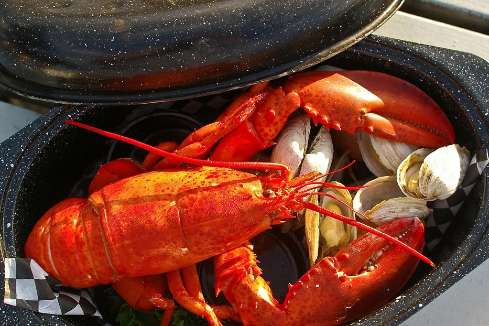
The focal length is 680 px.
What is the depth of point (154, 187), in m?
0.567
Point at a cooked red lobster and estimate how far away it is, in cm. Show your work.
Position in the image: (239, 212)
Edge pixels: (42, 266), (451, 142)
Apparent size = sqrt((451 - 42)**2 + (266 - 142)**2) = 427 px
True size ~ 35.5 cm
Depth = focal length * true size / apparent size = 680 * 35.5 / 427 = 56.5 cm
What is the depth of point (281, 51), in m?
0.501
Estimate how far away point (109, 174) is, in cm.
59.3
